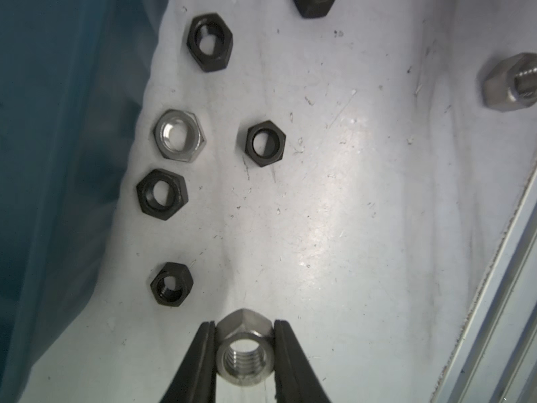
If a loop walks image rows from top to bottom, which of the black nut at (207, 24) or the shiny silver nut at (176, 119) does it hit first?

the black nut

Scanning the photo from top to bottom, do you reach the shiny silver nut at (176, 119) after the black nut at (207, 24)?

yes

